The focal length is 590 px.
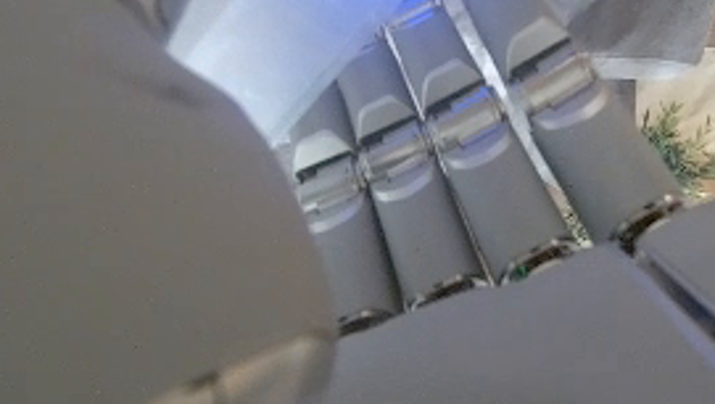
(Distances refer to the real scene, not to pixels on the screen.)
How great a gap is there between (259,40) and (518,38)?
51mm

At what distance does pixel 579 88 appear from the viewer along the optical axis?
10.4 centimetres

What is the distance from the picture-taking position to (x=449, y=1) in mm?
119

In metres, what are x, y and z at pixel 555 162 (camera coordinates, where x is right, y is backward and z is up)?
(0.035, -0.101, 0.007)

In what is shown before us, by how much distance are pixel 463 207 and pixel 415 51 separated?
3.4 cm

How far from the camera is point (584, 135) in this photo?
0.327 ft

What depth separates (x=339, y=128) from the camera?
127 mm

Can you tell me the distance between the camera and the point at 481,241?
0.333ft

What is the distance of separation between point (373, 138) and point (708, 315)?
72 millimetres

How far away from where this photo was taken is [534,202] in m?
0.098

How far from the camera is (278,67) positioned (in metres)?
0.123

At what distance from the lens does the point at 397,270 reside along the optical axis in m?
0.111

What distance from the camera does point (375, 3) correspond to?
0.118 meters

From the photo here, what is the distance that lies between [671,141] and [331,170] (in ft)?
1.297

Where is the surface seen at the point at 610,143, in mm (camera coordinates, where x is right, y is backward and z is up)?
(44, -97, 9)

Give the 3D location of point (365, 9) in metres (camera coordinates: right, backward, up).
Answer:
(0.002, -0.118, 0.036)
